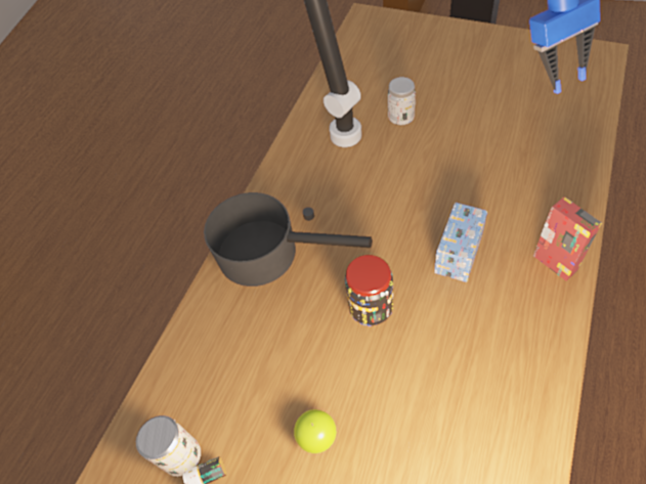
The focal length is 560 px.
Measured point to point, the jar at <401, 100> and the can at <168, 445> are 87 cm apart.
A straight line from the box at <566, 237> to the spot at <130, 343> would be 162 cm long.
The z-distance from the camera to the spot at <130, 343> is 209 cm.
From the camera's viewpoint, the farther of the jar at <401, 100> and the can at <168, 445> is the jar.
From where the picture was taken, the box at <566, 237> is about 100 cm away.
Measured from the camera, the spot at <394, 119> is 135 cm away.
